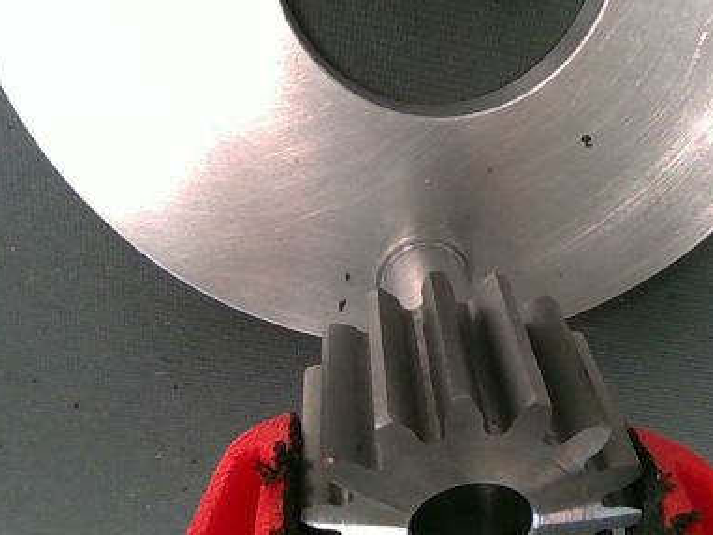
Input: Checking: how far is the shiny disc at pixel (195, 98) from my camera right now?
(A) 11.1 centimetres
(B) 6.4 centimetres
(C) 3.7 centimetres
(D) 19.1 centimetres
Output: A
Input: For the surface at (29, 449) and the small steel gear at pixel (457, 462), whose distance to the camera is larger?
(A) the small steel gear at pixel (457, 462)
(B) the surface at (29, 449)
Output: B
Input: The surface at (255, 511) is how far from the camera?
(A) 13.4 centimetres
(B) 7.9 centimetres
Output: B
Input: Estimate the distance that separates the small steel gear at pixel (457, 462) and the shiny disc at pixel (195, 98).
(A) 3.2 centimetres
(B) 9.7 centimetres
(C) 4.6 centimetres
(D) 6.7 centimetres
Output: D
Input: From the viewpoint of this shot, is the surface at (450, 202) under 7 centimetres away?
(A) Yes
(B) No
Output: B
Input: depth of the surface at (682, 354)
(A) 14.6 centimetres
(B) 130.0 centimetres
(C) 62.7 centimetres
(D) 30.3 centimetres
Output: A
